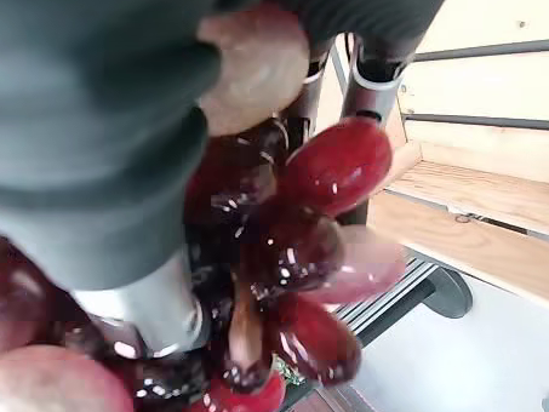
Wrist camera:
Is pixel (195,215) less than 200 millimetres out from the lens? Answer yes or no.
yes

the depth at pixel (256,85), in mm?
Roughly 85 millimetres from the viewpoint.

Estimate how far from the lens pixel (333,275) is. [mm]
Pixel (333,275) sits about 103 millimetres away.

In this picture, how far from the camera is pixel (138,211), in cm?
That's 6.0 centimetres.

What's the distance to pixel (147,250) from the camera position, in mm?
The camera is 66 millimetres from pixel (147,250).

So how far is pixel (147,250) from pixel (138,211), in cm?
Around 1.0 centimetres, point to point.

